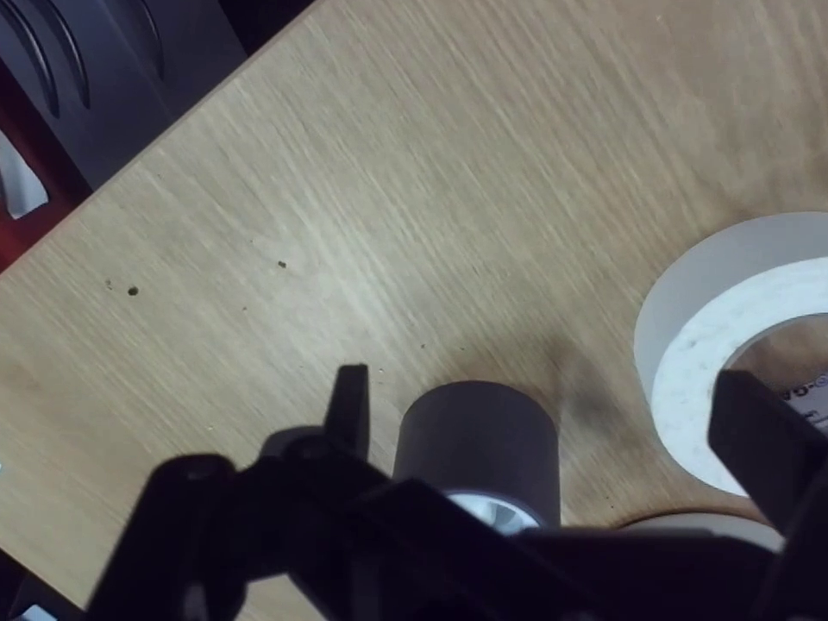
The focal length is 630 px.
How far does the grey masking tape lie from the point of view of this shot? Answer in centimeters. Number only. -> 33.2
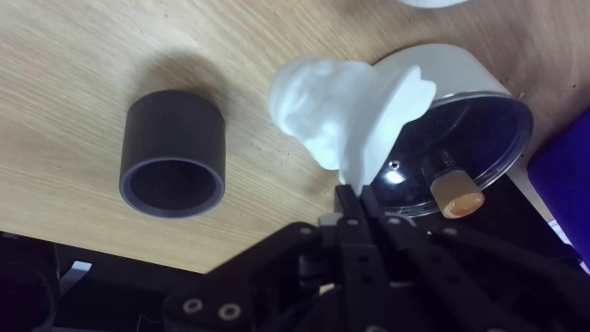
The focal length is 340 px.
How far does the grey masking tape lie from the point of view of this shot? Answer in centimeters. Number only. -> 28.1
